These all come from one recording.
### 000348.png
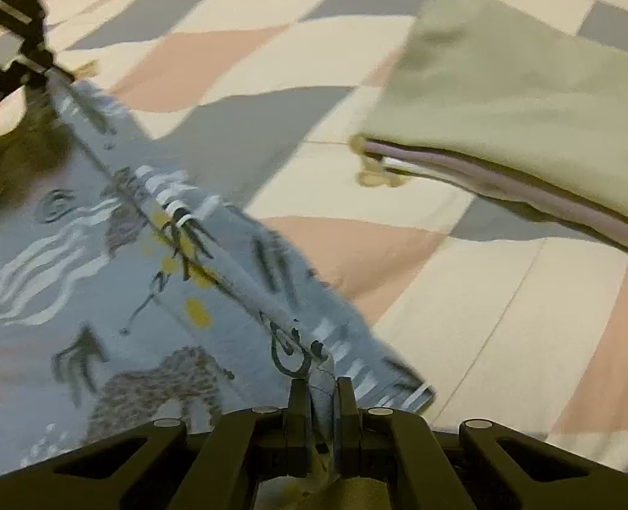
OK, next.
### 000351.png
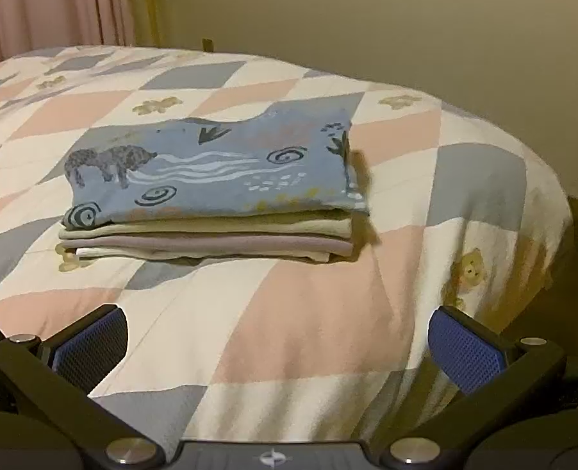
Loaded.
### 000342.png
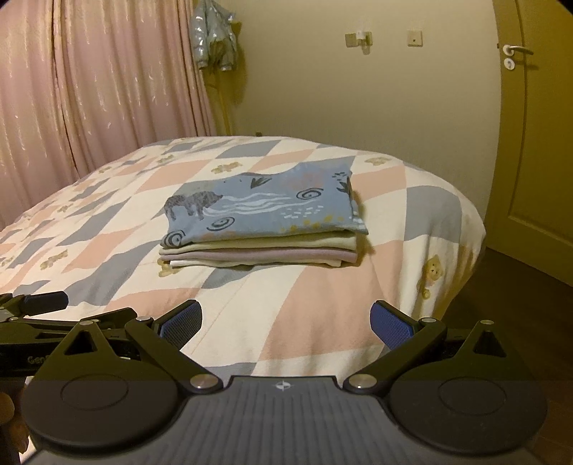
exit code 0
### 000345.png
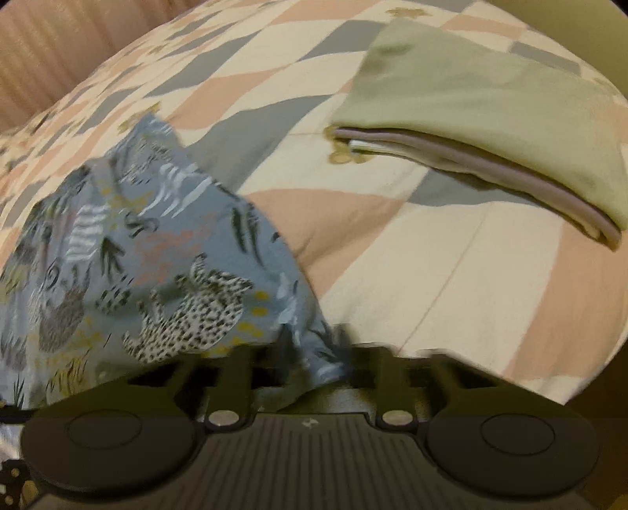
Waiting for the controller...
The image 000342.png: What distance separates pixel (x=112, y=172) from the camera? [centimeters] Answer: 98.1 centimetres
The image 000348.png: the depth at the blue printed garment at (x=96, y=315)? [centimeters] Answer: 23.6 centimetres
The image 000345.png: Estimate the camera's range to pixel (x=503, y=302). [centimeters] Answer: 14.1 centimetres
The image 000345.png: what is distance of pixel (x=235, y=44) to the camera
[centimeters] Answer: 38.4 centimetres
